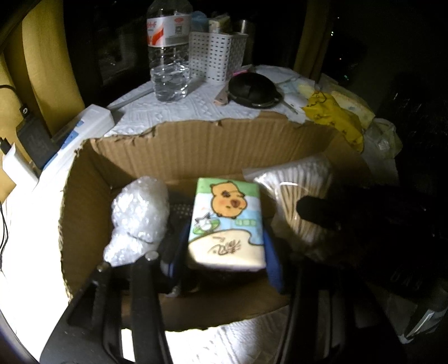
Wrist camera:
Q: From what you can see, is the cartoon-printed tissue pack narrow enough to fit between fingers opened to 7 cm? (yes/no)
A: yes
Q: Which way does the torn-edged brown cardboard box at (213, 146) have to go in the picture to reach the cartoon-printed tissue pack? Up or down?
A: down
